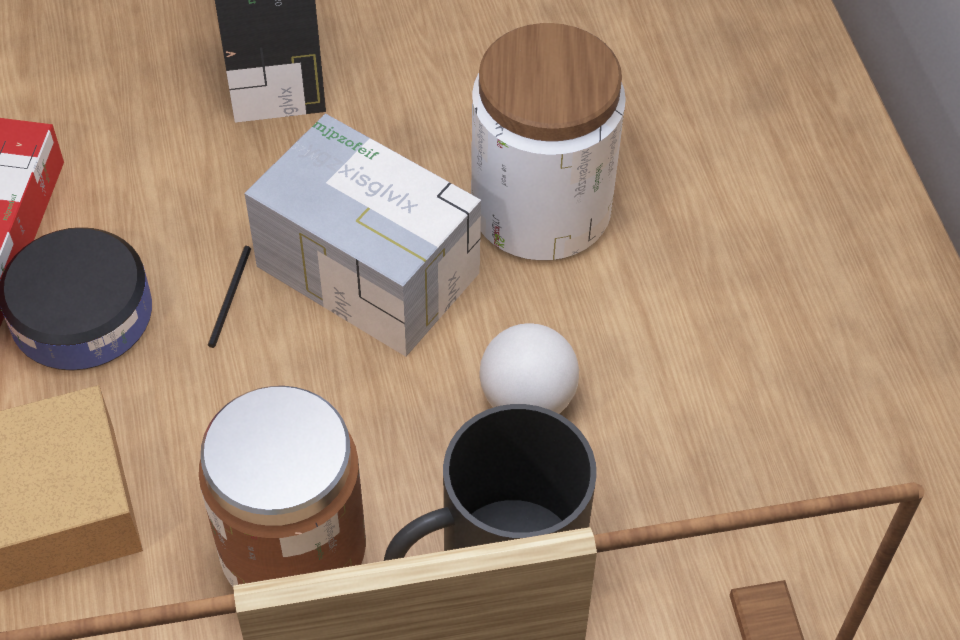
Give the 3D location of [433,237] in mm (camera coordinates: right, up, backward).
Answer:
(-26, 47, -926)

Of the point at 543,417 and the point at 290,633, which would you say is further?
the point at 543,417

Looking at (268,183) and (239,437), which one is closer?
(239,437)

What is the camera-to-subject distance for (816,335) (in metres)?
0.980

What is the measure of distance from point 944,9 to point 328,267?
48.6 centimetres

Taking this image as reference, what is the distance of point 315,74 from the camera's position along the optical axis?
1.045 meters

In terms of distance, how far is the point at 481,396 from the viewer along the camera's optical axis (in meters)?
0.952

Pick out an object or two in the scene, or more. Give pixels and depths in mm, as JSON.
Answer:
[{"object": "box", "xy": [365, 233], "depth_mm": 927}]

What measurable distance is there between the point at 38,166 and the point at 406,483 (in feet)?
1.010

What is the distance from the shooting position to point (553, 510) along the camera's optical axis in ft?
2.960

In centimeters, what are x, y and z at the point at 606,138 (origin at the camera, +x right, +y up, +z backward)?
(7.2, 10.3, -93.0)

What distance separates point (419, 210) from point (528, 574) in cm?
36.8

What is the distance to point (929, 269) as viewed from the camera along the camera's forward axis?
1.009 meters

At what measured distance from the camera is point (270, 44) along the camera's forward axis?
101.7cm

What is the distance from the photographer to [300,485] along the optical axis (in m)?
0.792

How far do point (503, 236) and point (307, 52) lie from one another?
0.569 feet

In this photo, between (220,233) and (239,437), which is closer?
(239,437)

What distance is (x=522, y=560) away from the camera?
0.603 m
